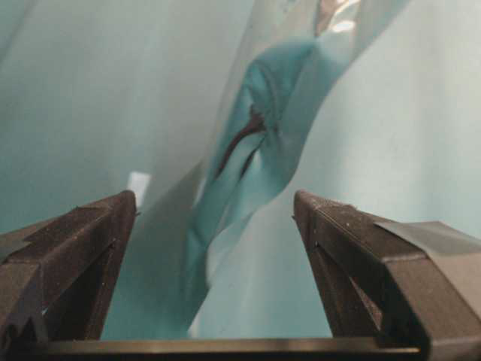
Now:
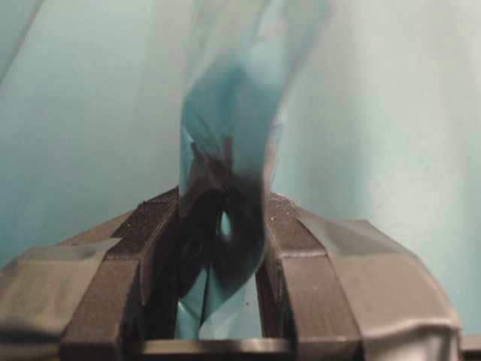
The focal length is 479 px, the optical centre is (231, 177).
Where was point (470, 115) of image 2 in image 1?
[430, 152]
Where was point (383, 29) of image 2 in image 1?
[367, 73]
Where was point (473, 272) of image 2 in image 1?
hidden
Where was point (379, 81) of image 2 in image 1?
[359, 115]
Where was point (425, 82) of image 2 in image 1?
[396, 120]
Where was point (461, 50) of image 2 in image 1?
[428, 100]
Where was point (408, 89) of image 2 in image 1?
[382, 125]
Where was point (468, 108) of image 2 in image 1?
[428, 146]
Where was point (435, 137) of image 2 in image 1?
[400, 165]
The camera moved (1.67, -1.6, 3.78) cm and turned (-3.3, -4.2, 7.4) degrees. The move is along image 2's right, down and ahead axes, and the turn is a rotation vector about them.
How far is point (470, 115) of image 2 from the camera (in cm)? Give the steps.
In image 1: (430, 152)
Lens distortion: small
Without the rotation = (430, 152) rotated by (3.3, 4.2, -7.4) degrees = (467, 94)
Disparity in y = 94 - 115 = -21 px
Pixels from centre = 94 - 177 = -83 px
Depth = (focal length * move down - pixels from centre * move ahead) / disparity = (479 * (-1.6) - (-83) * 3.78) / (-21) = (-766.4 - (-313.74)) / (-21) = -452.66 / (-21) = 21.6 cm
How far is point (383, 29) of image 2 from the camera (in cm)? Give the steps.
In image 1: (367, 73)
Lens distortion: small
Without the rotation = (367, 73) rotated by (3.3, 4.2, -7.4) degrees = (391, 21)
Disparity in x = 391 - 383 = 8 px, too small to triangulate
Depth: about 24.0 cm
